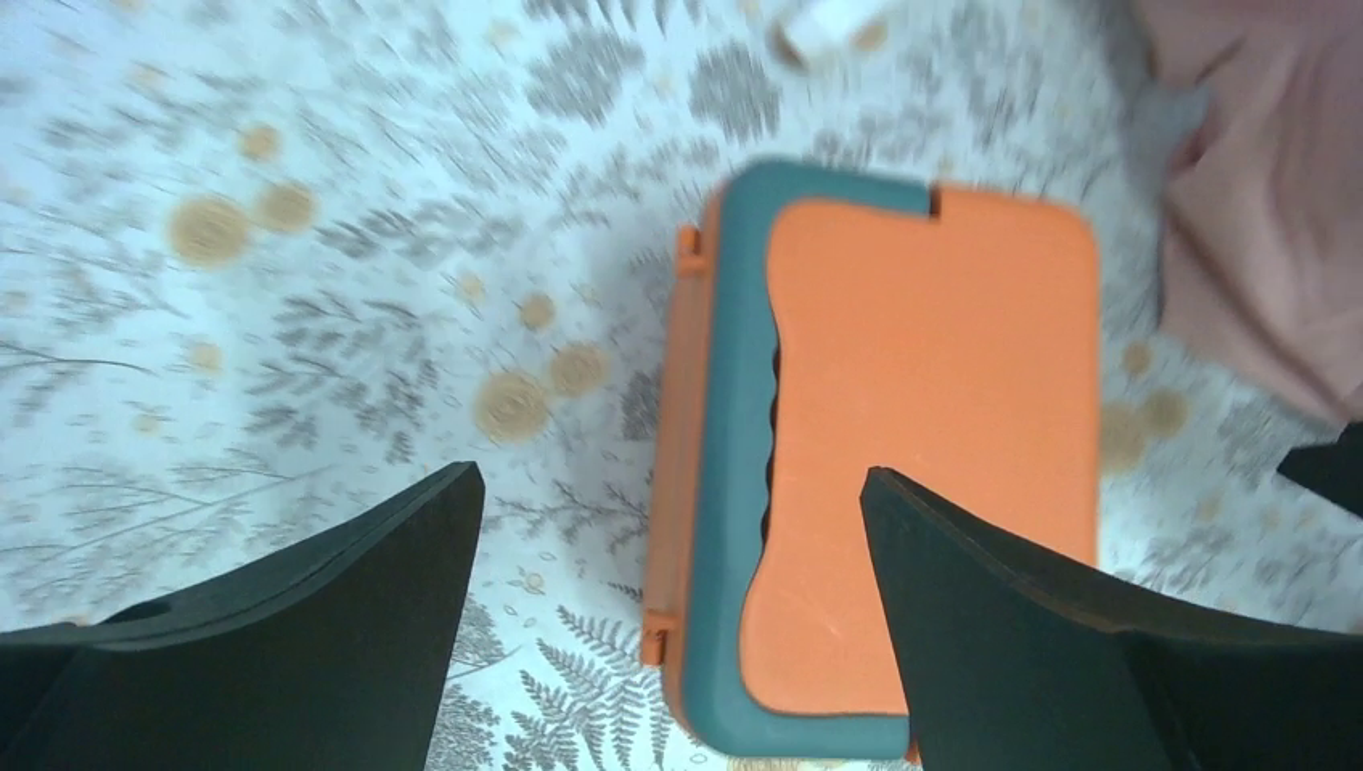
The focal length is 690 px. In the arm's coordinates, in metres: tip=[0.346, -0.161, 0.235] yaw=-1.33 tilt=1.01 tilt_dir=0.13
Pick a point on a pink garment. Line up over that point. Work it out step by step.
Pink garment: pixel (1260, 261)
Going straight down, the gripper lands at: (608, 483)
Gap right in the picture ≈ 0.384 m
Gap up in the picture ≈ 0.131 m
Picture right, in the arm's axes = (cos(yaw), sin(yaw)) = (cos(-1.33), sin(-1.33)) = (0.238, -0.971)
Picture up, in the arm's axes = (-sin(yaw), cos(yaw)) = (0.971, 0.238)
Move = gap right × picture right + gap up × picture up = 0.384 × (0.238, -0.971) + 0.131 × (0.971, 0.238) = (0.219, -0.342) m
Goal = tip + move = (0.346, -0.161) + (0.219, -0.342) = (0.565, -0.503) m
Length of the move = √(0.219² + (-0.342)²) = 0.406 m
Lined up to begin with (within 0.02 m)? 0.406 ≥ 0.02, so no
